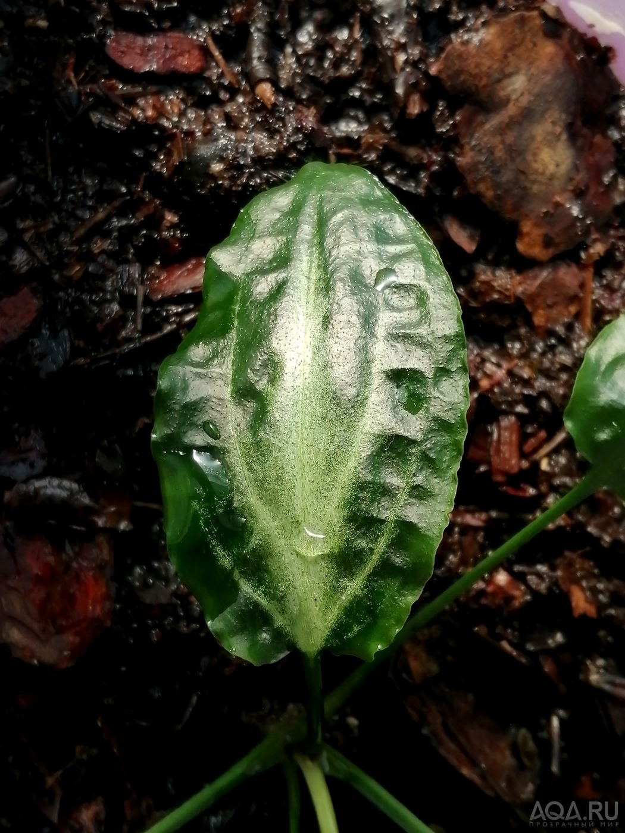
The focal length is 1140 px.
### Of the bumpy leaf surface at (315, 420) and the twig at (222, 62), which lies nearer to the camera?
bumpy leaf surface

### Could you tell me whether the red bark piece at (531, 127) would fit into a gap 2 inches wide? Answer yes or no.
Yes

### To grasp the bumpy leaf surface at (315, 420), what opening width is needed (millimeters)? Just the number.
27

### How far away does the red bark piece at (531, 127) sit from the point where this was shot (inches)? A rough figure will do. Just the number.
5

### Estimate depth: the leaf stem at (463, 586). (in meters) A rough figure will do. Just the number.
0.11

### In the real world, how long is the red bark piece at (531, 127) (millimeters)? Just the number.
26

